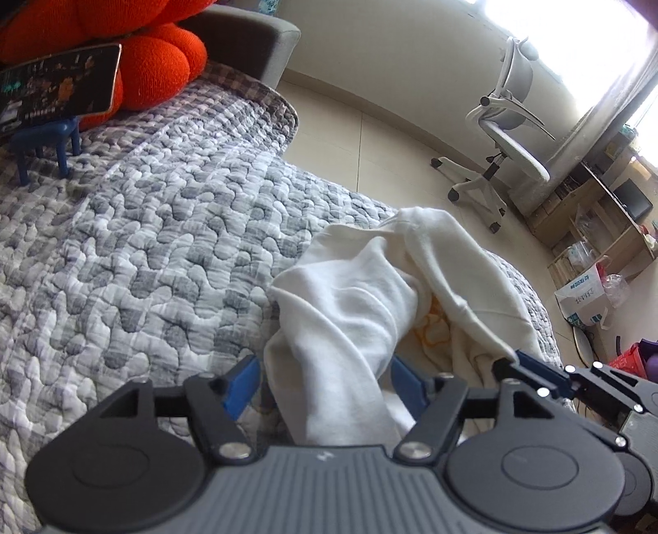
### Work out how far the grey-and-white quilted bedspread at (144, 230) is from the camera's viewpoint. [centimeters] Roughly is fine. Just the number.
20

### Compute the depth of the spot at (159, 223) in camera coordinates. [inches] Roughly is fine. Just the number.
8

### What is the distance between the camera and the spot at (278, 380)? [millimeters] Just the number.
178

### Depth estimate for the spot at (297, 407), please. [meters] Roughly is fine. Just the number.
0.16

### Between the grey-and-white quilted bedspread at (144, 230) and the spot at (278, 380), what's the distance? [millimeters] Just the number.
151

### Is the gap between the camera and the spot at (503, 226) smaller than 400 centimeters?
yes

